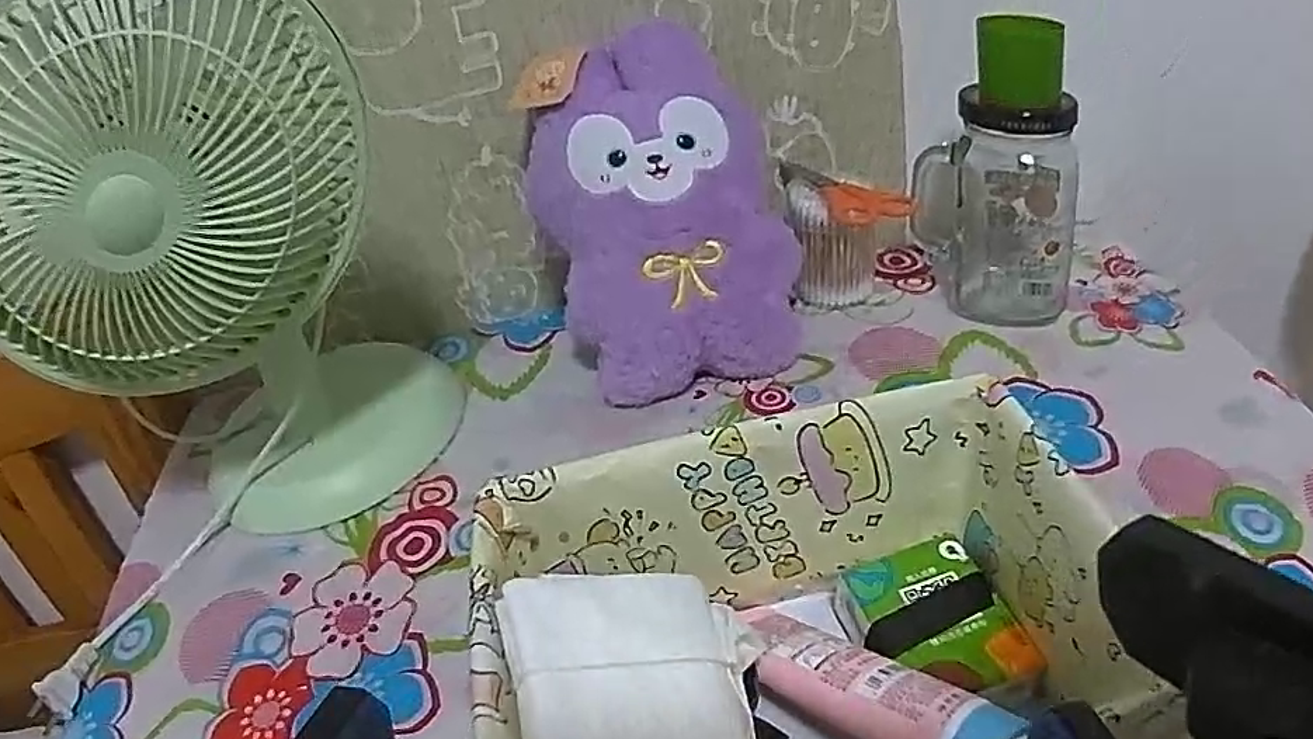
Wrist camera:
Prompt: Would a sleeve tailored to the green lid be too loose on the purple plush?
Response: No.

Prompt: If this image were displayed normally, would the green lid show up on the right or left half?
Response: Right.

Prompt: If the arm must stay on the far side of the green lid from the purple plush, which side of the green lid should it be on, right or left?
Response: Right.

